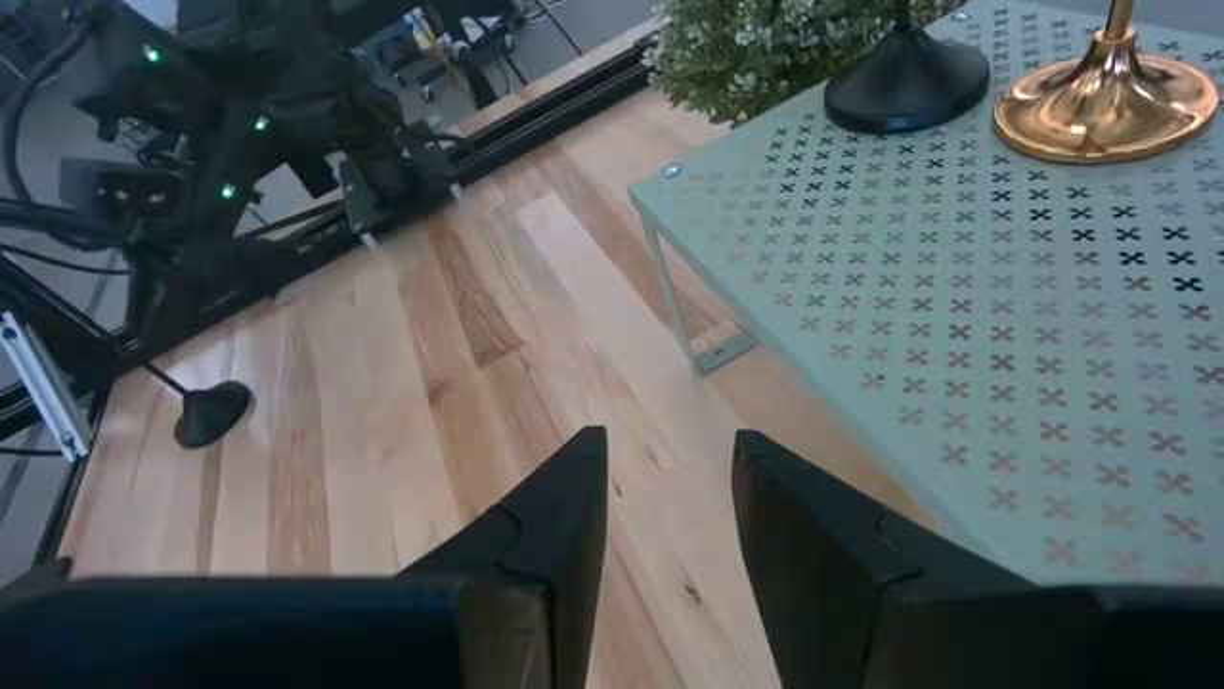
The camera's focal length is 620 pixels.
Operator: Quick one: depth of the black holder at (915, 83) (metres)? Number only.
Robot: 0.260
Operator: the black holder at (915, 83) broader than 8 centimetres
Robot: No.
